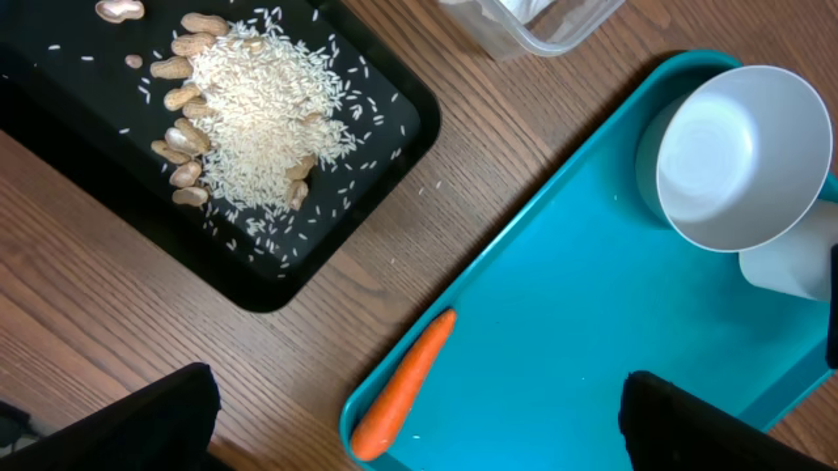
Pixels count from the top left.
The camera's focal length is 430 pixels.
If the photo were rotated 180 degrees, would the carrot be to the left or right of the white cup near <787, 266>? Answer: right
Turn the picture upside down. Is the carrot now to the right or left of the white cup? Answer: right
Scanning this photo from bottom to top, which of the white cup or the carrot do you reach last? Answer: the white cup
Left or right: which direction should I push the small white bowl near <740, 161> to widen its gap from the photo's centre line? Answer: right
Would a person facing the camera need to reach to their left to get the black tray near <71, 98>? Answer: no
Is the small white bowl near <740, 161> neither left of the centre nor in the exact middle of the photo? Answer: yes
